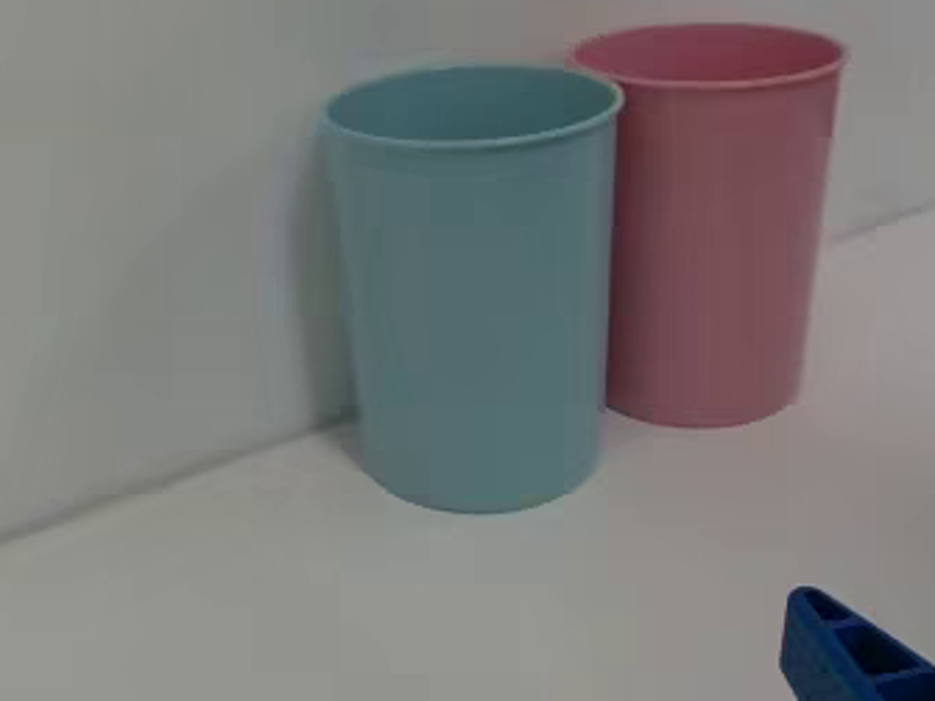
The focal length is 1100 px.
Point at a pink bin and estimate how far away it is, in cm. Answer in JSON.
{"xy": [715, 219], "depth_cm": 62.3}
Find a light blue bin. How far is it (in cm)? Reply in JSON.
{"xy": [475, 286], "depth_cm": 56.5}
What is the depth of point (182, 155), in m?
0.62
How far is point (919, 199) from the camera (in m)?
0.96
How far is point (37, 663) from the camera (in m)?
0.55
